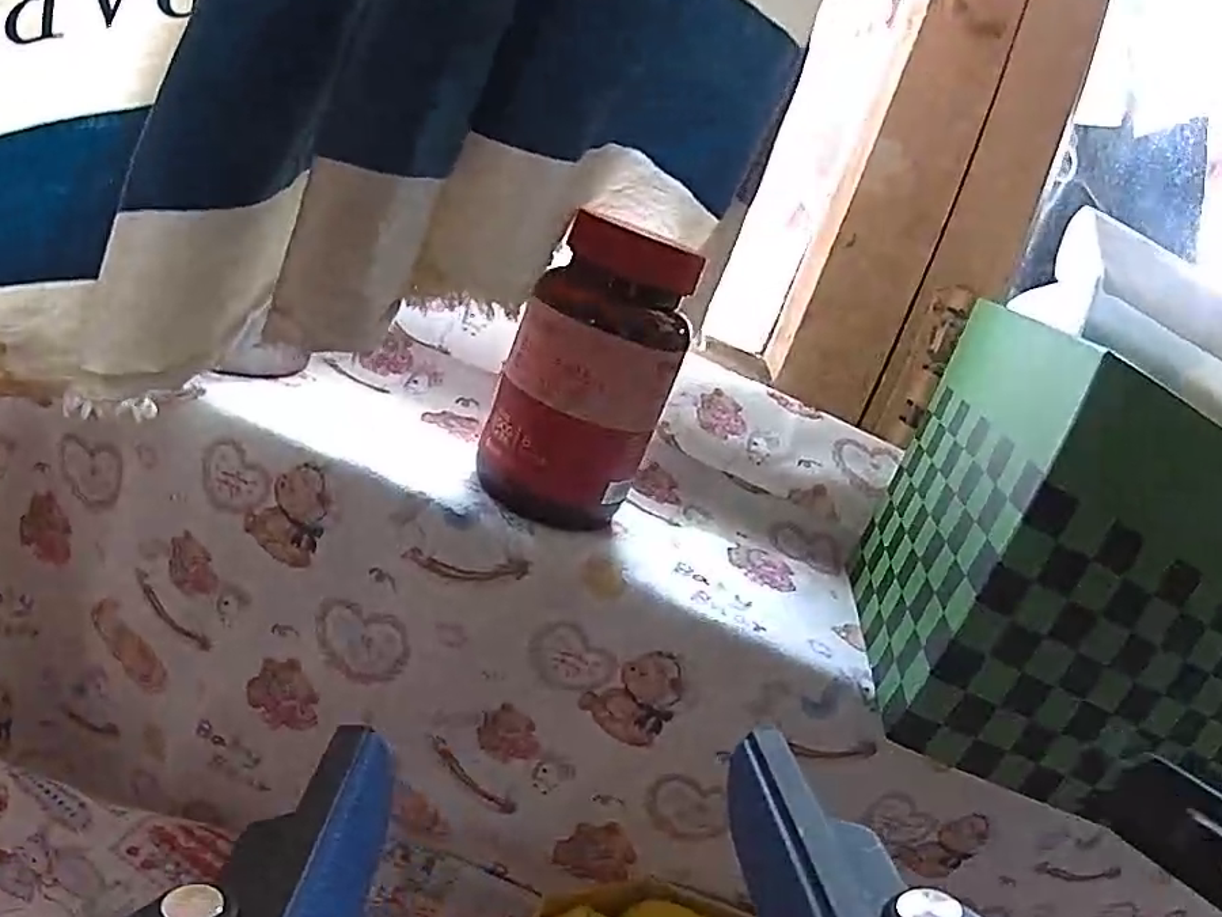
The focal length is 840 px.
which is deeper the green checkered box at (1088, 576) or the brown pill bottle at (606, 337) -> The brown pill bottle is further.
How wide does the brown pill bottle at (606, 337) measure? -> 5.4 cm wide.
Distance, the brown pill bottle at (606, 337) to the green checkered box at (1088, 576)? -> Somewhere around 16.4 cm.
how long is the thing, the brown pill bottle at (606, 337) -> 10.1 cm end to end.
